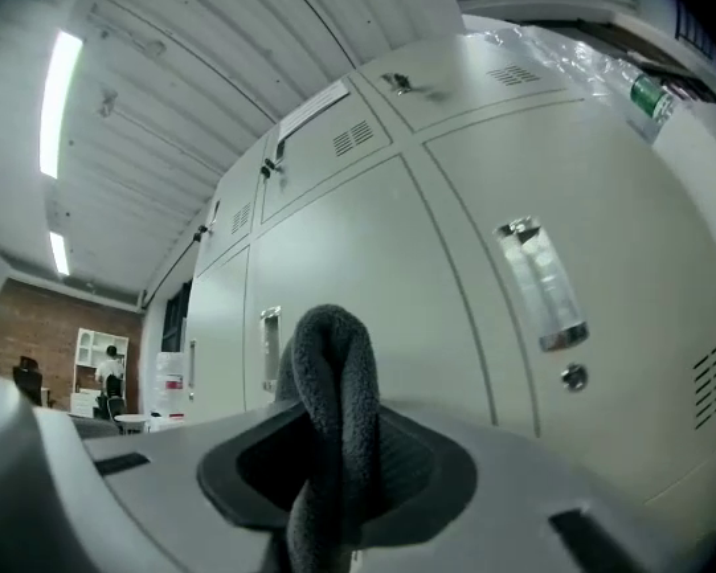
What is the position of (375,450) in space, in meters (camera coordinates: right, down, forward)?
(0.009, 0.074, 0.075)

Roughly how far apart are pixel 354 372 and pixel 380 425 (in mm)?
27

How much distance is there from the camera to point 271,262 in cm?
28.5

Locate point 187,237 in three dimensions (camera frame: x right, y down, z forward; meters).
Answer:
(-2.077, -0.646, 1.936)

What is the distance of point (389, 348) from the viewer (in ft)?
0.552

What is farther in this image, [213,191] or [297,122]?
[213,191]

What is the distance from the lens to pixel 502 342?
13.1 cm

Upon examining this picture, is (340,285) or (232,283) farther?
(232,283)

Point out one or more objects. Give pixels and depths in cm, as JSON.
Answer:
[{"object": "folded dark grey cloth", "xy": [330, 425], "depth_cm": 7.7}]

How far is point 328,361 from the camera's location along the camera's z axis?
9.3cm

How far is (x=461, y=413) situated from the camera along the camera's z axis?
12.7cm

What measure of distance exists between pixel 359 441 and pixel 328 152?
381 mm

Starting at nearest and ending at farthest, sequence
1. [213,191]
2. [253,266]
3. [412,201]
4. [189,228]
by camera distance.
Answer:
[412,201]
[253,266]
[213,191]
[189,228]

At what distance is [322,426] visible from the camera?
7.7 centimetres

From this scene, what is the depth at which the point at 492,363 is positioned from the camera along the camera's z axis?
0.423 ft

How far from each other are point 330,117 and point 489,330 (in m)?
0.475

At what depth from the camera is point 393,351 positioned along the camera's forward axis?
166 mm

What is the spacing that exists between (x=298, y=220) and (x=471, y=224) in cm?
22.7
